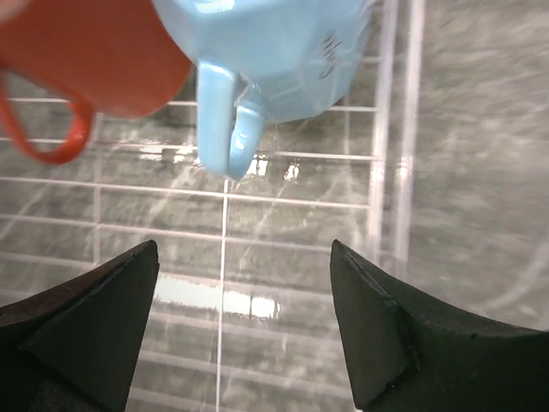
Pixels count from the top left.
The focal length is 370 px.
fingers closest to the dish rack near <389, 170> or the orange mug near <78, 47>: The orange mug
